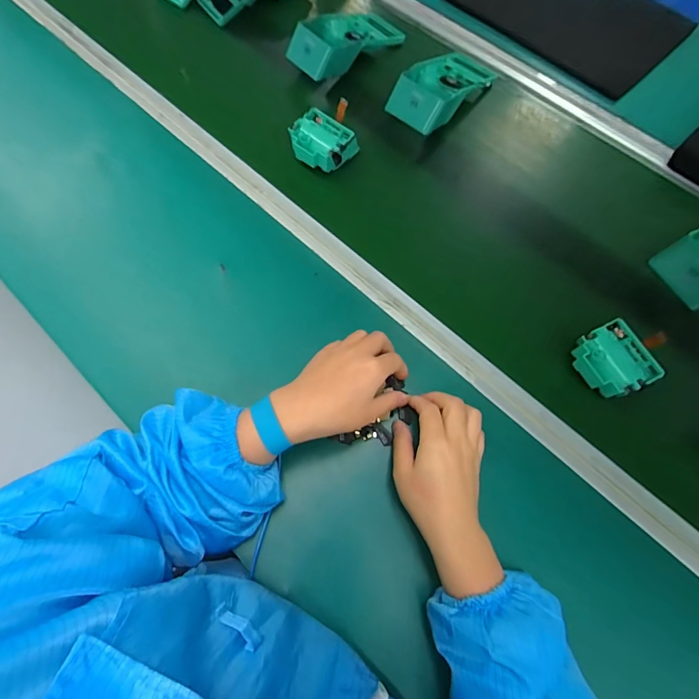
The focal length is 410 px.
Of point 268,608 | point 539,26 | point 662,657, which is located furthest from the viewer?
point 539,26

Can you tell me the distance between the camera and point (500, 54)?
672 mm

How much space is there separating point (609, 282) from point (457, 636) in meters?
0.408

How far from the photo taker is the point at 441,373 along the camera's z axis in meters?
0.471

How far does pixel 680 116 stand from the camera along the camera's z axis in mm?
616

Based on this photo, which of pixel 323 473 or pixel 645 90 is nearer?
pixel 323 473

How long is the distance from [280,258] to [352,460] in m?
0.263

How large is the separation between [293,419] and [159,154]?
0.440 meters

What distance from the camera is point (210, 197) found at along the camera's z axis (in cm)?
53.2

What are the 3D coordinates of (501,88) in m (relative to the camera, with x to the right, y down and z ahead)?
(0.224, -0.388, 0.639)

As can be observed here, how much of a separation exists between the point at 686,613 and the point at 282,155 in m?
0.788

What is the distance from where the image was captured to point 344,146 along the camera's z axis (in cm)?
53.7

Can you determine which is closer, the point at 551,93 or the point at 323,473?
the point at 323,473

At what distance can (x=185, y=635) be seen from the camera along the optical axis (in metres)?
0.239

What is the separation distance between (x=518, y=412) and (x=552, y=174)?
1.126 feet

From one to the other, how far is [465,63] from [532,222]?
287 millimetres

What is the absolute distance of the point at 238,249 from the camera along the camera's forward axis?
0.512m

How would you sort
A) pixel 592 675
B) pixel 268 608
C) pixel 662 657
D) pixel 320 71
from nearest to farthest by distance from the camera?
pixel 268 608 → pixel 662 657 → pixel 592 675 → pixel 320 71

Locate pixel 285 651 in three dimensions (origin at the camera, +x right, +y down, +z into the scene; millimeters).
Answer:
(-47, 221, 289)

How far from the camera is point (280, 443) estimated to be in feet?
1.136

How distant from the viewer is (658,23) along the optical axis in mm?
706

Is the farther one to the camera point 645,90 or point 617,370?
point 645,90

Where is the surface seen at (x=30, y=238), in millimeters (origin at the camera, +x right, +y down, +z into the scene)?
(-397, -136, 483)
